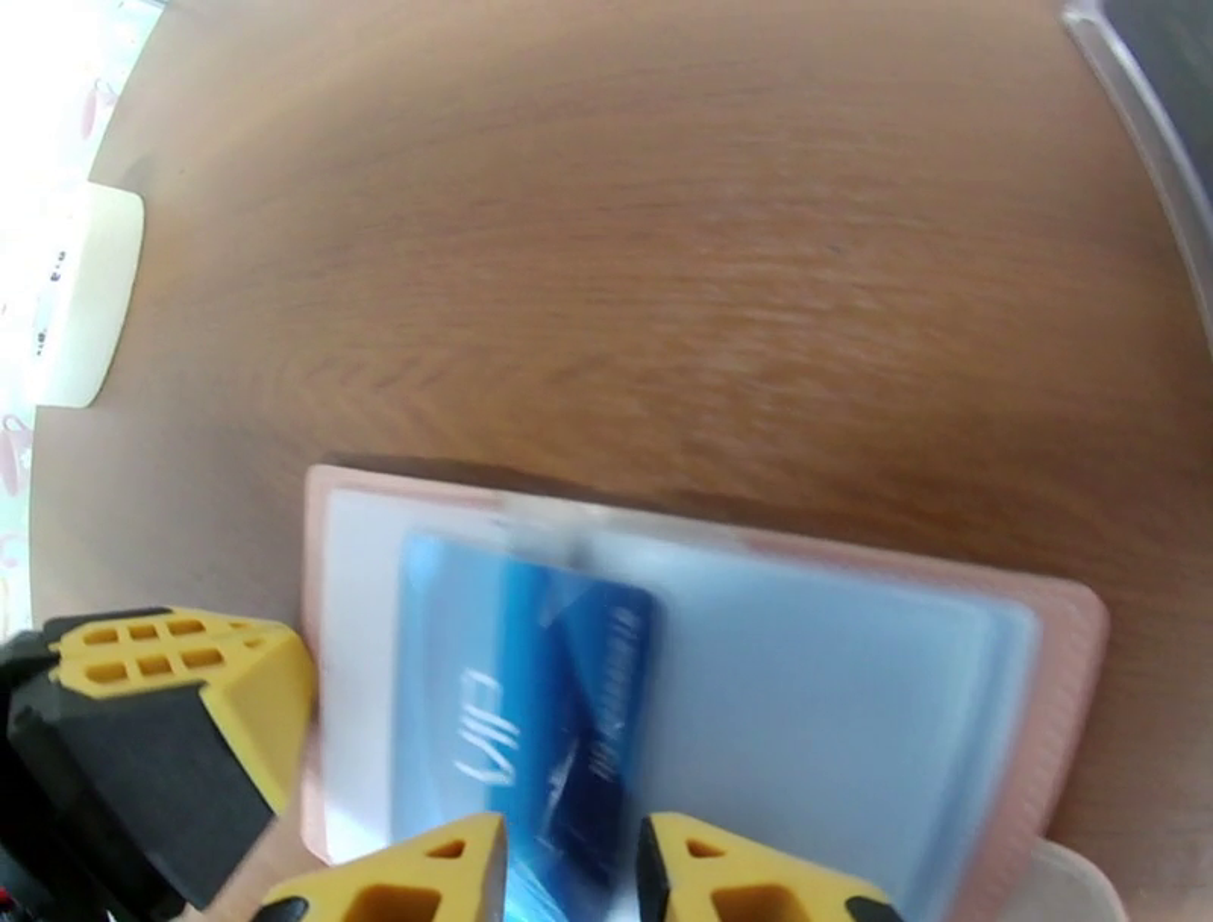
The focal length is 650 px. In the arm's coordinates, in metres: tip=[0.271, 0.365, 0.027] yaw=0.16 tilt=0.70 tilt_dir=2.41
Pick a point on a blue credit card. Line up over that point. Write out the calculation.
Blue credit card: pixel (520, 657)
Spot straight below the gripper: (640, 796)
Offset right in the image ≈ -0.018 m
Offset up in the image ≈ 0.024 m
Image right, in the arm's axes = (cos(yaw), sin(yaw)) = (cos(0.16), sin(0.16)) = (0.987, 0.159)
Image up, in the arm's axes = (-sin(yaw), cos(yaw)) = (-0.159, 0.987)
Move = offset right × image right + offset up × image up = -0.018 × (0.987, 0.159) + 0.024 × (-0.159, 0.987) = (-0.022, 0.021) m
New position = tip + move = (0.271, 0.365) + (-0.022, 0.021) = (0.249, 0.386) m
Length of the move = √((-0.022)² + 0.021²) = 0.030 m
Lined up already (within 0.02 m)? 0.030 ≥ 0.02, so no
